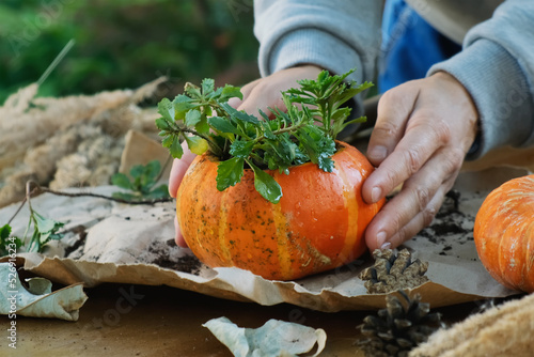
Estimate the real-world distance between the surface at (256,252) and the surface at (217,258).
1: 2cm
2: 1cm
3: 4cm
Answer: 3
Could you estimate how far the small twig at (97,196) is from the camera?
1: 92cm
2: 145cm
3: 37cm
4: 59cm
Answer: 1
please estimate depth for the surface at (481,2)
1: 67cm
2: 41cm
3: 177cm
4: 109cm
Answer: 4
Could you estimate how far the pine cone at (393,272) is from the camera?
1: 71cm
2: 18cm
3: 9cm
4: 35cm
Answer: 1
I'm wondering how far the pine cone at (393,272) is from the small twig at (97,196).
1: 7cm
2: 21cm
3: 35cm
4: 12cm
Answer: 3
